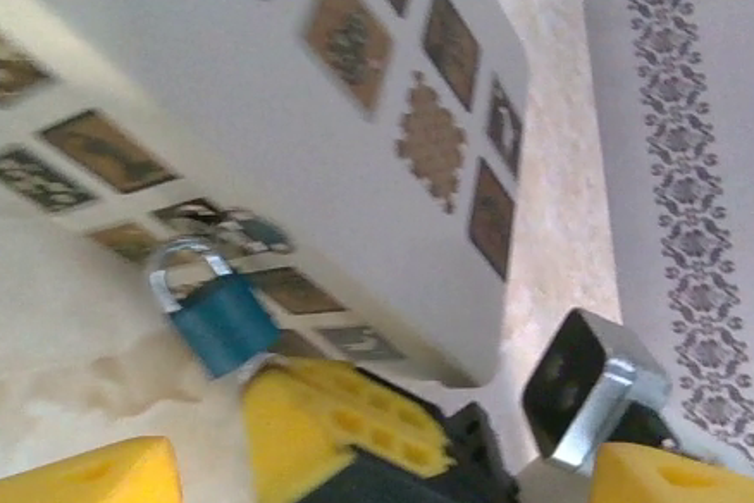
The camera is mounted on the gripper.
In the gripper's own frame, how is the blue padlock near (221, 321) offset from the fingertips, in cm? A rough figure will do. left: 5 centimetres / down: 4 centimetres / forward: 9 centimetres
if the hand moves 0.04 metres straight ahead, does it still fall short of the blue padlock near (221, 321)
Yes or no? yes
